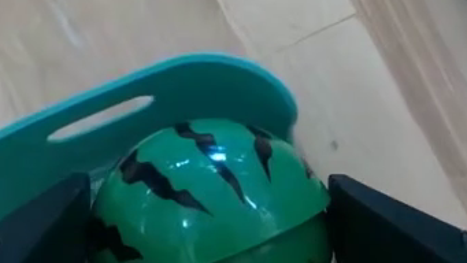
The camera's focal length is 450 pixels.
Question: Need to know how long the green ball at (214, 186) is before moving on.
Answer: 4.6 cm

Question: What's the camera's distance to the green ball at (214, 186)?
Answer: 8.3 cm

